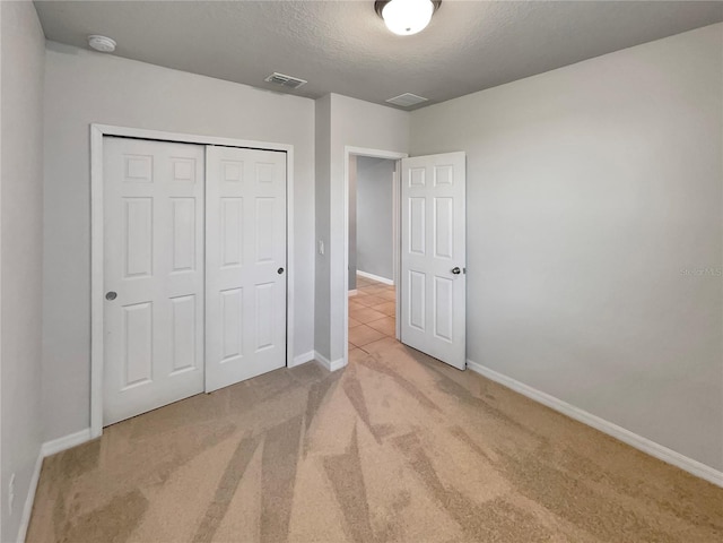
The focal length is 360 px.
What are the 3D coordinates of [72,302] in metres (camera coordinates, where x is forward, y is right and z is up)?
(2.23, -1.77, -0.19)

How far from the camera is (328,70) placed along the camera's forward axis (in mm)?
2523

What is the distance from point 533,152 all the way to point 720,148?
1024 millimetres

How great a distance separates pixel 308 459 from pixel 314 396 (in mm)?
725

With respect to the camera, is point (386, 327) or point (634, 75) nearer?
point (634, 75)

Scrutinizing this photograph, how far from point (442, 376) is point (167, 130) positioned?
2.87 m

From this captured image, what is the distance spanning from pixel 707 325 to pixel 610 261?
1.91 ft

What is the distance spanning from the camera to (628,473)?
6.73 ft

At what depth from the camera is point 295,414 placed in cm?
260

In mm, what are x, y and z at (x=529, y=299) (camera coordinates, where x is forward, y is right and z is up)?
(2840, 1310, -216)

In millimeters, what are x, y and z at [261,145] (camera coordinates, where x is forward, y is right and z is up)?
(2934, -807, 1016)

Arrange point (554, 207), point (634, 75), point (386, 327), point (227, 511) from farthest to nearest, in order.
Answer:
point (386, 327)
point (554, 207)
point (634, 75)
point (227, 511)

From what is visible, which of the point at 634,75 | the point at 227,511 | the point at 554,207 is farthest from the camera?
the point at 554,207

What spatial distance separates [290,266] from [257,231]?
0.42 m

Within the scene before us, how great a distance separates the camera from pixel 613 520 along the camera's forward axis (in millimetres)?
1741

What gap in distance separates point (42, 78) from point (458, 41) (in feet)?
7.68

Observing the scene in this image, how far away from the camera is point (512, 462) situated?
2.12m

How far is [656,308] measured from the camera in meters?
2.18

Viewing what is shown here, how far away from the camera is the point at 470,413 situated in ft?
8.59

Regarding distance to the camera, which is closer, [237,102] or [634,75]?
[634,75]

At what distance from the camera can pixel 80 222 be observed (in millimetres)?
2219

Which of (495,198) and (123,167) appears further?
(495,198)

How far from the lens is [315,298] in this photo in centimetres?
341
